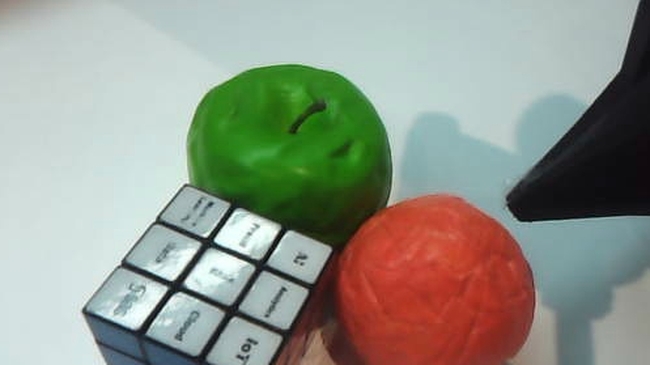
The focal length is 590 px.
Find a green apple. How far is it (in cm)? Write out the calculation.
Location: (288, 143)
Edge pixels: (201, 101), (390, 185)
Apparent span = sqrt((390 - 201)**2 + (185 - 101)**2) = 207 px
Real span ~ 7.5 cm
Distance = focal length * real span / apparent span = 590 * 7.5 / 207 = 21.4 cm
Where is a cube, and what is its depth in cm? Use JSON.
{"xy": [204, 322], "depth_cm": 17.4}
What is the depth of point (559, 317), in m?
0.274
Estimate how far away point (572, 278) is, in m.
0.289
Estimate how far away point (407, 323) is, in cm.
18.8
